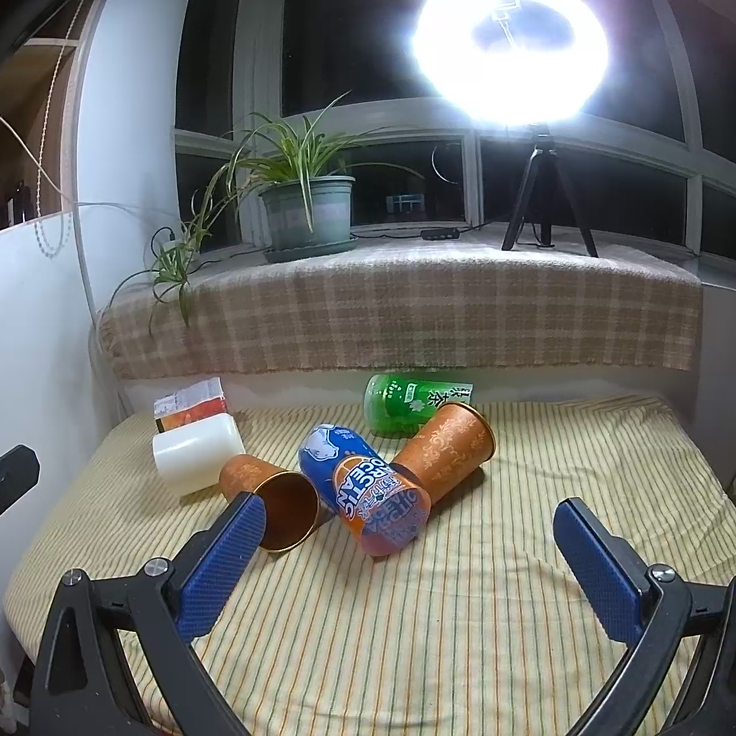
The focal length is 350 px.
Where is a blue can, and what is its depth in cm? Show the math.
Position in the image: (329, 443)
Edges: (314, 484), (354, 431)
Apparent size = √((354 − 314)² + (484 − 431)²) = 66 px
True size ≈ 5.9 cm
Depth = focal length × true size ÷ apparent size = 350 × 5.9 ÷ 66 = 31.3 cm
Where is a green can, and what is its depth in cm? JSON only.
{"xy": [398, 405], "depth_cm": 37.3}
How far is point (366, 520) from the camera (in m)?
0.229
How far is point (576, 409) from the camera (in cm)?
41.0
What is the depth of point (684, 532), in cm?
22.5
